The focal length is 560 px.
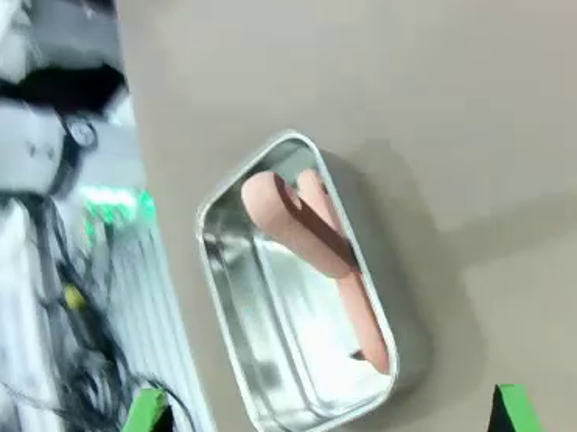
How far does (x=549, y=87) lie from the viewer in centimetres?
30.5

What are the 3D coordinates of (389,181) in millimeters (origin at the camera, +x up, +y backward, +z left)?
(24, -378, -68)

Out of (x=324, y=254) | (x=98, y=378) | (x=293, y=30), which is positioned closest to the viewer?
(x=324, y=254)

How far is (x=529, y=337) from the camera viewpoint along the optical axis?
11.67 inches

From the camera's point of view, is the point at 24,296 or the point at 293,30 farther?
the point at 24,296

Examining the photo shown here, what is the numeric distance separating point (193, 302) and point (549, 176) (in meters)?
0.333

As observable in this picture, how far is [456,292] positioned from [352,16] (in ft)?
0.741

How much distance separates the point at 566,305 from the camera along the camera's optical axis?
28.4 centimetres

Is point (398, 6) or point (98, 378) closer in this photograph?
point (398, 6)

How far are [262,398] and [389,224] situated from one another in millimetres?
147

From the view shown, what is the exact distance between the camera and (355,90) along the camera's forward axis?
40.7 cm

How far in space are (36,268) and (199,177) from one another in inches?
28.08

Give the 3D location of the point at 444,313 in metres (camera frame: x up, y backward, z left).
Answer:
(-0.060, -0.337, -0.096)

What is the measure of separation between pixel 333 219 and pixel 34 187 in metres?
0.577

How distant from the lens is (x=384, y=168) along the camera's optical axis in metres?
0.381

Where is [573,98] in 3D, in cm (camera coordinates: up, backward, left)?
(7.1, -29.5, -16.3)

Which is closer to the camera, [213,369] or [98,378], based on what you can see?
[213,369]

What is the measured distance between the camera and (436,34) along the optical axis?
1.196ft

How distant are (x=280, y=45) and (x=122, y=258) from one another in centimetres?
53.5

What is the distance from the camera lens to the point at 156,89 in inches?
23.45

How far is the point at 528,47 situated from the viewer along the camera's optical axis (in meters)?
0.317

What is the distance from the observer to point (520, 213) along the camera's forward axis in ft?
1.020

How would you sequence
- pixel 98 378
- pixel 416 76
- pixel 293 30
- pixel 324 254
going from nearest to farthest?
pixel 324 254 → pixel 416 76 → pixel 293 30 → pixel 98 378
